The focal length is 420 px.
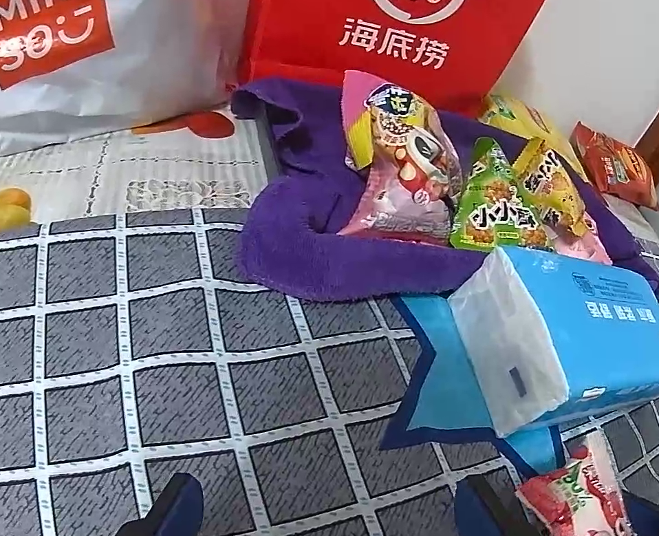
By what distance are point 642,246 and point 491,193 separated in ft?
1.102

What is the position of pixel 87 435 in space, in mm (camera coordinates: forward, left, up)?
(138, 97, -61)

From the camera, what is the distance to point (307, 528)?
137 mm

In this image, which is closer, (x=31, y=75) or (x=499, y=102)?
(x=31, y=75)

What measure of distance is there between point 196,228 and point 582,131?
604mm

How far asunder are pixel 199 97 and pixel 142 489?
0.300m

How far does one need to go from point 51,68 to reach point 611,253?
1.568ft

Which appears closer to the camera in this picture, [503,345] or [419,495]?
[419,495]

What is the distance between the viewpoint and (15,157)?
0.250 meters

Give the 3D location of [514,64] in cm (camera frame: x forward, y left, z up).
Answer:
(48.2, -23.9, 28.7)

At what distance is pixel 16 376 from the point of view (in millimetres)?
144

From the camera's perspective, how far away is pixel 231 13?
32.0cm

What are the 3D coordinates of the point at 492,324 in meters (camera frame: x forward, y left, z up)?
(0.205, -0.084, -0.026)

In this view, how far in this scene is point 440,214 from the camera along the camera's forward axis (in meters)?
0.239

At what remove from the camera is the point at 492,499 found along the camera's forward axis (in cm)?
8.7

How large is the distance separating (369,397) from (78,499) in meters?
0.133

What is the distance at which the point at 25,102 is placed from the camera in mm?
228

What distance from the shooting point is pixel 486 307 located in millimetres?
212

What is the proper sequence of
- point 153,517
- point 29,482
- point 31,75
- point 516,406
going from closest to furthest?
point 153,517 → point 29,482 → point 516,406 → point 31,75

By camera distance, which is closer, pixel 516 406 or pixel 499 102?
pixel 516 406

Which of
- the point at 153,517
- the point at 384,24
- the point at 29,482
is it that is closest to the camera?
the point at 153,517

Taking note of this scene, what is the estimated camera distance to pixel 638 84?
52.1 centimetres

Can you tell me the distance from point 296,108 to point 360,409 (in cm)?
21.3
